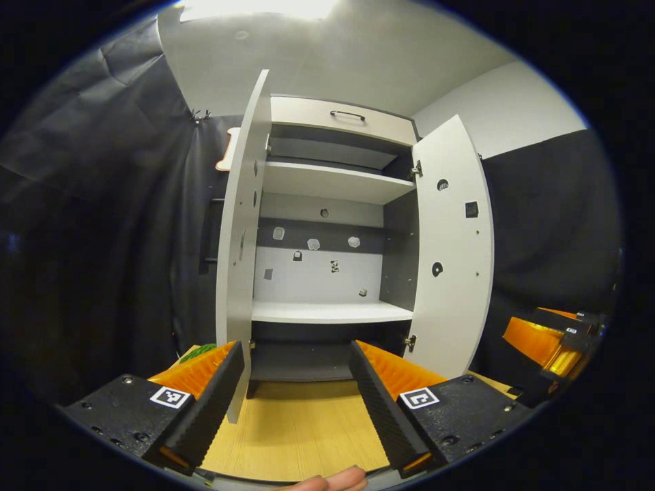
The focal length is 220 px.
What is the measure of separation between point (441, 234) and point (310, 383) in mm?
691

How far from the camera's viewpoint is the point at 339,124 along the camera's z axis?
1.853 ft

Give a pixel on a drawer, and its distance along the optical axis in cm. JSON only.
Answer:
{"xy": [342, 119], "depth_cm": 57.0}

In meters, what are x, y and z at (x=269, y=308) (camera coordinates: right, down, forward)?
(-0.169, 0.213, 0.604)

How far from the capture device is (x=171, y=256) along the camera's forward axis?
2.598 feet

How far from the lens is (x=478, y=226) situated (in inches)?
14.82

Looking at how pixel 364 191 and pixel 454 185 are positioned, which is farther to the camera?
pixel 364 191

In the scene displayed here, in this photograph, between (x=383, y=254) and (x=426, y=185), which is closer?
(x=426, y=185)

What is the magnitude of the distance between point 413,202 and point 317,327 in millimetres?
635

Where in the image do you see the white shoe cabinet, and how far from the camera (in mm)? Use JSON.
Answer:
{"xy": [332, 183], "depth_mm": 660}

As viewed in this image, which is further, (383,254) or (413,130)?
(383,254)

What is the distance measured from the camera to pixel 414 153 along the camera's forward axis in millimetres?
608

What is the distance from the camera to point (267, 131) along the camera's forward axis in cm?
45.1

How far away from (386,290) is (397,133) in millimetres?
644

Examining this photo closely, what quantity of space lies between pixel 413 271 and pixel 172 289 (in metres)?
0.989

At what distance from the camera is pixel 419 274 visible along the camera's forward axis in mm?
592

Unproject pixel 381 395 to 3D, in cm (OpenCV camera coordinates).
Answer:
(2.9, 7.8, 7.7)

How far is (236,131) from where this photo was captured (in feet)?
2.936

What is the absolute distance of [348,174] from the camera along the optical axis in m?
0.583
